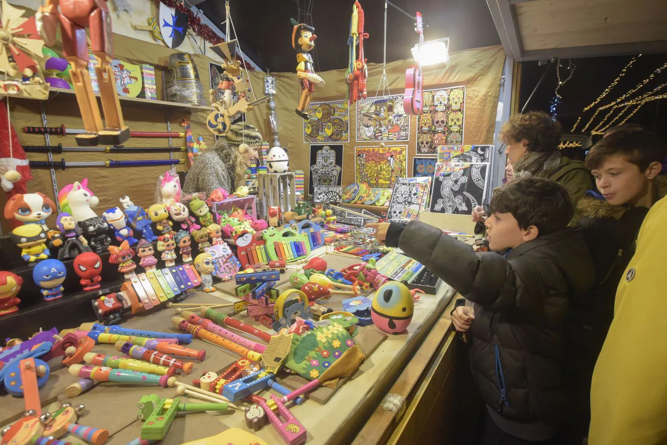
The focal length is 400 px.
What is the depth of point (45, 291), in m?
1.188
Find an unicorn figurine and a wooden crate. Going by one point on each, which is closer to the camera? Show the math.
Unicorn figurine: pixel (78, 200), depth ≈ 133.7 cm
Wooden crate: pixel (275, 192), depth ≈ 213.5 cm
Compare the depths: 133.7 < 213.5
Closer: unicorn figurine
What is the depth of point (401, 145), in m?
2.774
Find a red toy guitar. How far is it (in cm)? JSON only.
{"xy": [415, 78], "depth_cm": 200.8}
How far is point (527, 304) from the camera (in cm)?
92.7
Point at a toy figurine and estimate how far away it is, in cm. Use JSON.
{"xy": [305, 64], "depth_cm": 171.9}
